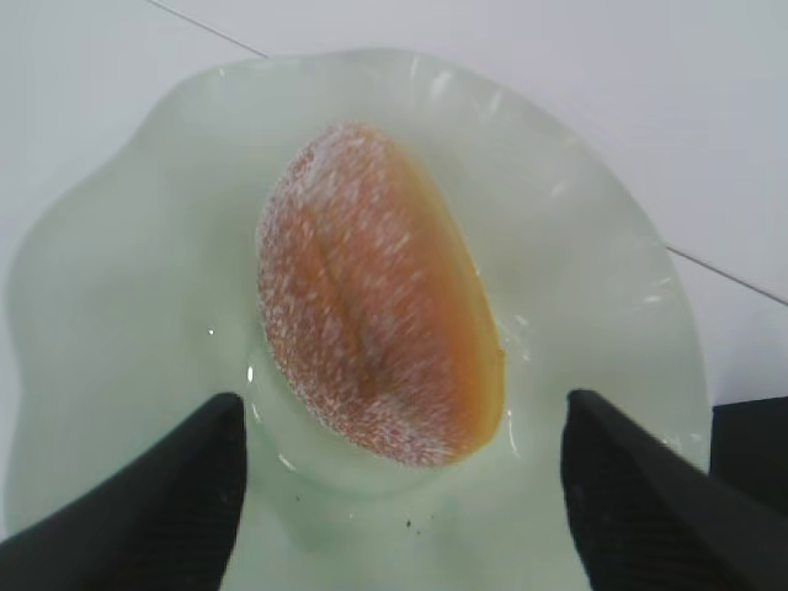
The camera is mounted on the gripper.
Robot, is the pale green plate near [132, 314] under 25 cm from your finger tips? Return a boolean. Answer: True
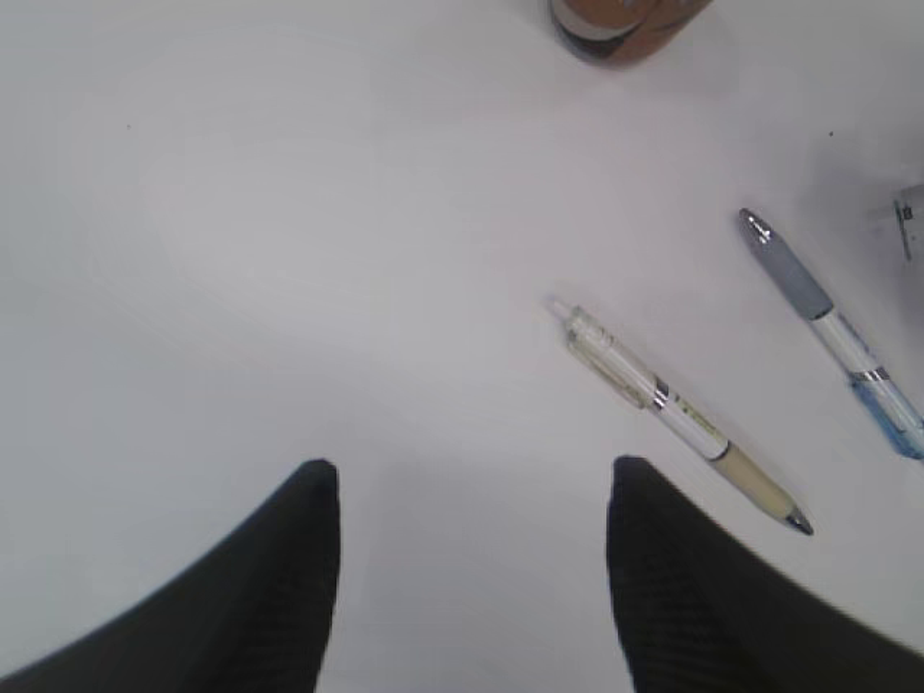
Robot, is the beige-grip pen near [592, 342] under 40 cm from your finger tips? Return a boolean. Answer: True
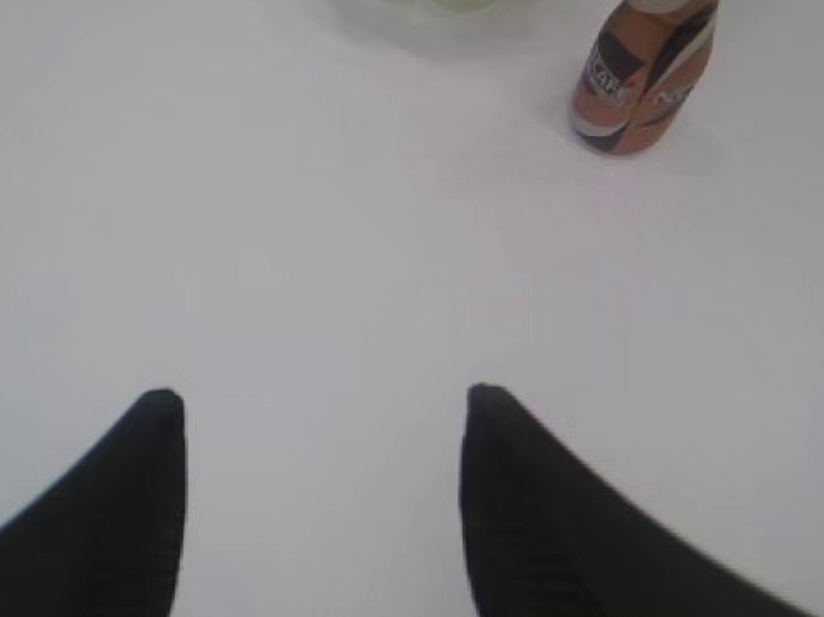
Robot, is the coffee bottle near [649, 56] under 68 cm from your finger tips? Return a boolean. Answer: True
